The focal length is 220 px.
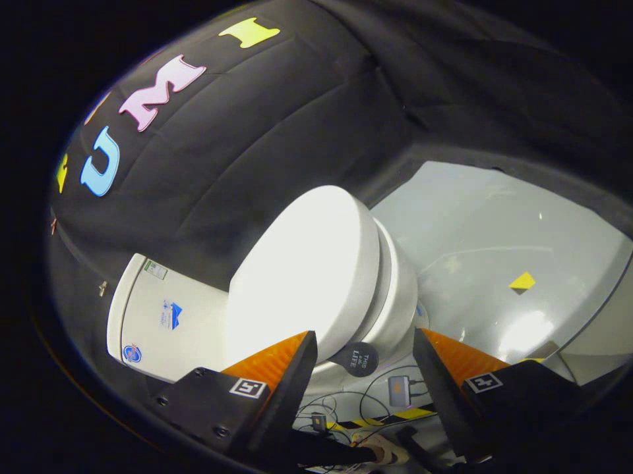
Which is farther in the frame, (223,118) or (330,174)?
(330,174)

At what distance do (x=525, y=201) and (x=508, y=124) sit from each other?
300 mm

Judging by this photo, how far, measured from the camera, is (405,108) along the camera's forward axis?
0.691 metres

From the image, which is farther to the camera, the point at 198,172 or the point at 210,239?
the point at 210,239

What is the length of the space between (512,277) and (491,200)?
27.9 centimetres

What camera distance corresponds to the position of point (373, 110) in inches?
28.00

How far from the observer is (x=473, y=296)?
0.345 meters

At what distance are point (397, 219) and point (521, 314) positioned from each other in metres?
0.545

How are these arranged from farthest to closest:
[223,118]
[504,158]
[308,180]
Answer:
1. [308,180]
2. [223,118]
3. [504,158]

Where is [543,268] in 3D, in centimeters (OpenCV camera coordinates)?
(43.1, 6.8, 23.8)

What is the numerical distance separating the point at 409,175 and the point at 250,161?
656mm

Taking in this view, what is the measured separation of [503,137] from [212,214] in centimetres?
110.8

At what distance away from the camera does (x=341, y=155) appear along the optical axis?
812 millimetres

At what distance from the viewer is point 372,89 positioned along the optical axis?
0.650 m

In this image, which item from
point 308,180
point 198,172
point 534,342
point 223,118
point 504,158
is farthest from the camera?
point 308,180

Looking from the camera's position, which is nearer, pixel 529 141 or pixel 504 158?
pixel 529 141

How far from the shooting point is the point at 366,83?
631mm

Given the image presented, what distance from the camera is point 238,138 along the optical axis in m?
0.671

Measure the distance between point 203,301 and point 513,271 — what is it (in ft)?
2.402

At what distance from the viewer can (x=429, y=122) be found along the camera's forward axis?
661 millimetres

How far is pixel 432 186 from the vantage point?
67.4 cm

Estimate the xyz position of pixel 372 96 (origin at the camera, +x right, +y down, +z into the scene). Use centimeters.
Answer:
(18.1, -65.3, 67.1)

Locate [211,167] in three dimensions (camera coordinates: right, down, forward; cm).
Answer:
(-40.8, -29.3, 70.6)
